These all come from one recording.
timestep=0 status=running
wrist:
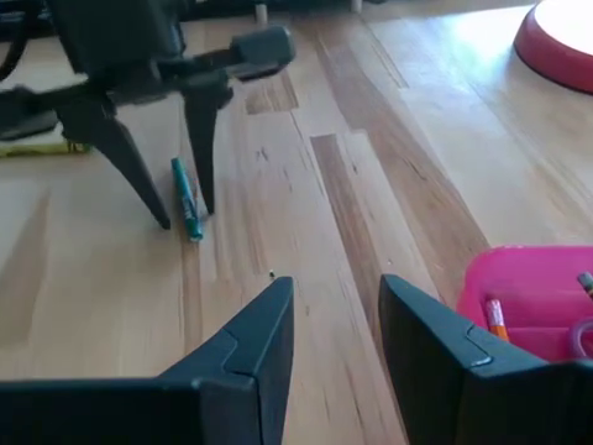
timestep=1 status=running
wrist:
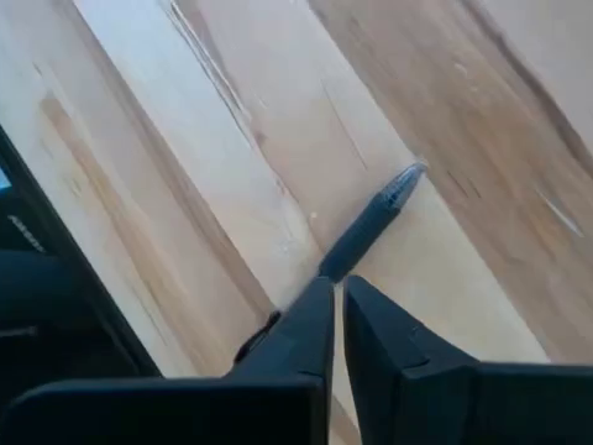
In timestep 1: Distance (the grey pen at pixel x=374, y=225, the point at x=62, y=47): 182 mm
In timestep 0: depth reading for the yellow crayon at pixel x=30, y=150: 304 mm
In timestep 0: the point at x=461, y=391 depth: 61 mm
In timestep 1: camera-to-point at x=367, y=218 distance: 150 mm
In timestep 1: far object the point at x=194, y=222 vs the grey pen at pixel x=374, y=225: The point at x=194, y=222
